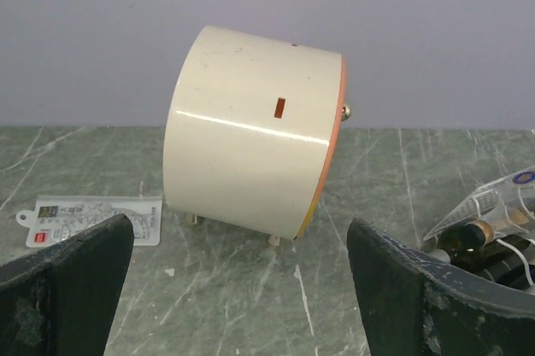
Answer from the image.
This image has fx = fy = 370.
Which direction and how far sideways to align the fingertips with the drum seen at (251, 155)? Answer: right 0.2 cm
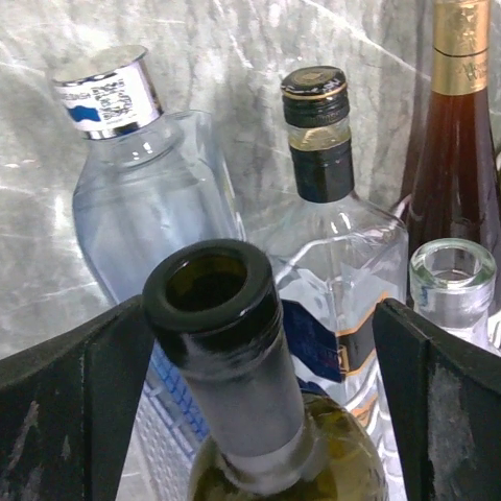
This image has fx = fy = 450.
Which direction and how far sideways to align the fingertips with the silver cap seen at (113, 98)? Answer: left 5.0 cm
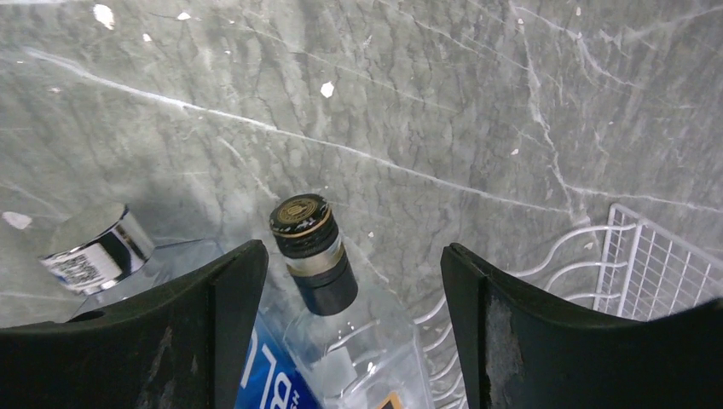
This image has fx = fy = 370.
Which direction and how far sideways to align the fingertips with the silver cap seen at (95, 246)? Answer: left 9.4 cm
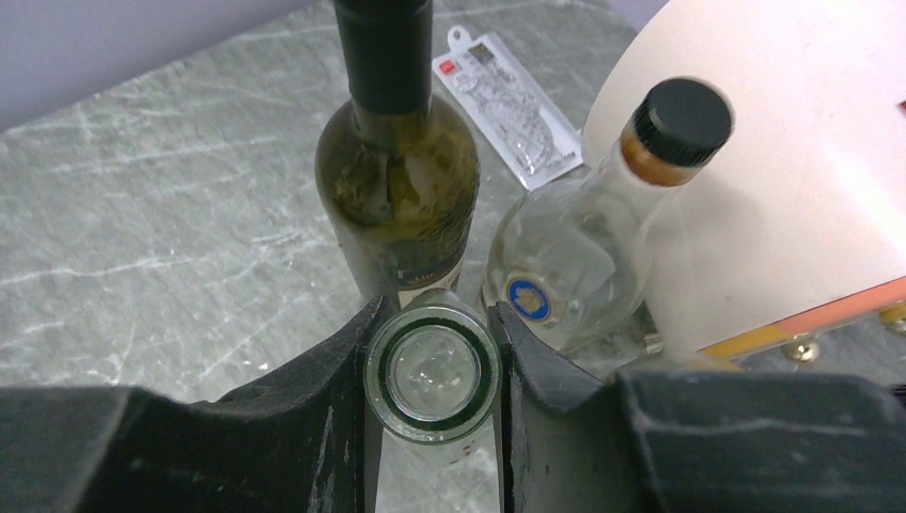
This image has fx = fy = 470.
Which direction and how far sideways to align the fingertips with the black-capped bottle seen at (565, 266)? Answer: right 5.4 cm
